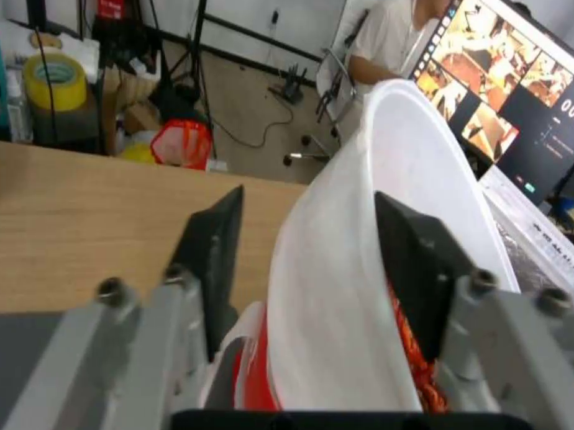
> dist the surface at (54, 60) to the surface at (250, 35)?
about 2136 millimeters
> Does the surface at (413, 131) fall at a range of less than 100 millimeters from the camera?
no
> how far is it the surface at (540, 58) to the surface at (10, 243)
about 1511 millimeters
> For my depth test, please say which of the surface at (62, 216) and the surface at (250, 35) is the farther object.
the surface at (250, 35)
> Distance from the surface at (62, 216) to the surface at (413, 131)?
about 516 millimeters
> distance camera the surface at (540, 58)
about 1068 millimeters
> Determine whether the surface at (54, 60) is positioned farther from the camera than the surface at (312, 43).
no
